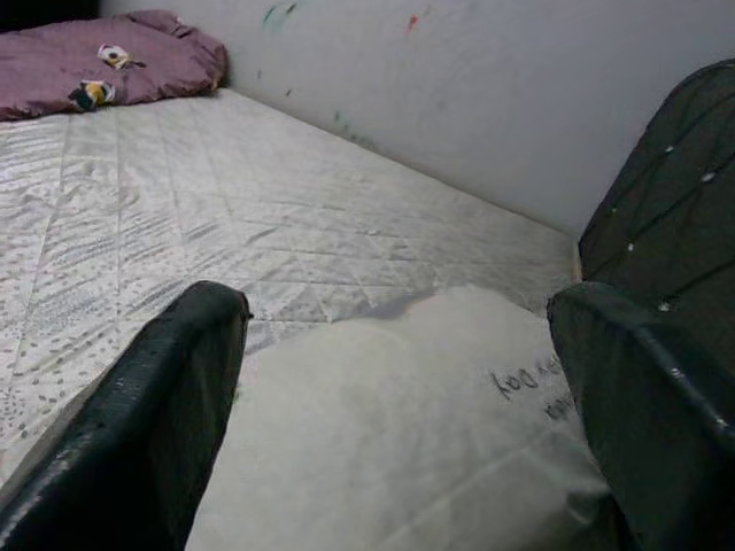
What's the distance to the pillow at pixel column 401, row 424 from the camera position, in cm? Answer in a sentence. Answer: The pillow at pixel column 401, row 424 lies at roughly 38.3 centimetres from the camera.
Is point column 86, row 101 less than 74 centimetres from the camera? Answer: No.
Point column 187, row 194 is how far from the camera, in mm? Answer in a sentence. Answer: Point column 187, row 194 sits 925 millimetres from the camera.
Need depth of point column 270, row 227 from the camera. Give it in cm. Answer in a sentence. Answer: The distance between the lens and point column 270, row 227 is 91.6 centimetres.
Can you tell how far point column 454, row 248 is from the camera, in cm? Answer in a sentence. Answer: The camera is separated from point column 454, row 248 by 108.9 centimetres.
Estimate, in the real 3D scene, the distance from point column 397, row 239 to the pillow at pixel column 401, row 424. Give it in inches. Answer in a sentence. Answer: Point column 397, row 239 and the pillow at pixel column 401, row 424 sit about 27.1 inches from each other.
